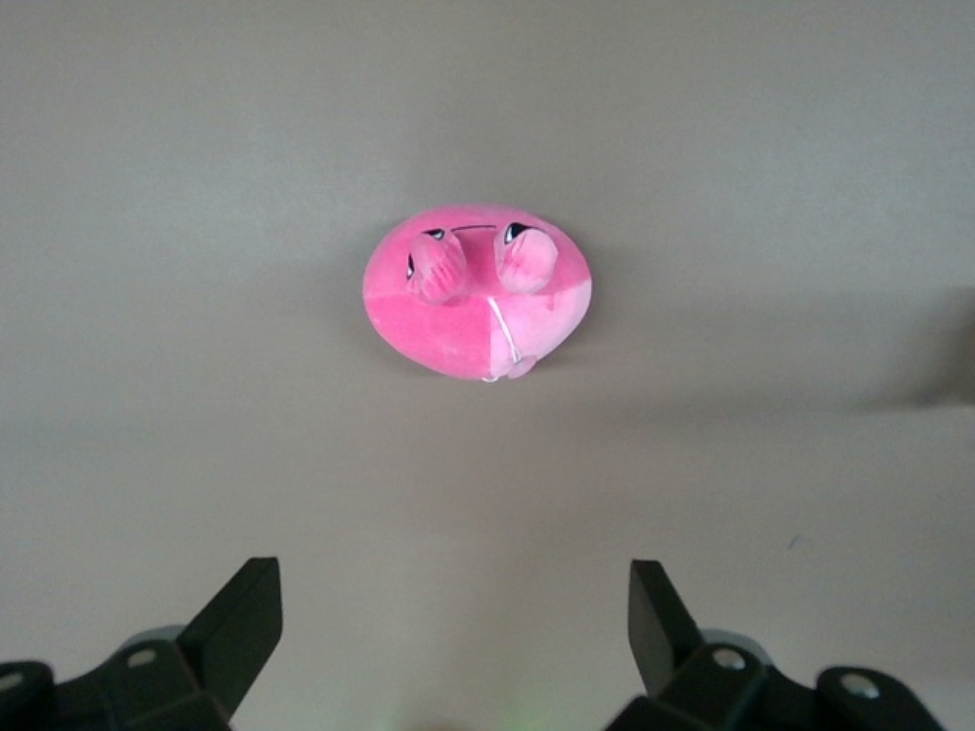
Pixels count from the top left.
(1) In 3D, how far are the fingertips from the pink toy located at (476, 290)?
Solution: Around 290 mm to the pink toy located at (476, 290).
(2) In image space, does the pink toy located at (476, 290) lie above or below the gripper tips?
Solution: In the picture, the pink toy located at (476, 290) is above the gripper tips.
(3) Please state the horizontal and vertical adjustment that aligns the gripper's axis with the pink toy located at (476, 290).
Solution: Aligning the claw with the pink toy located at (476, 290) in the end effector's frame takes 2 mm left and 98 mm up.
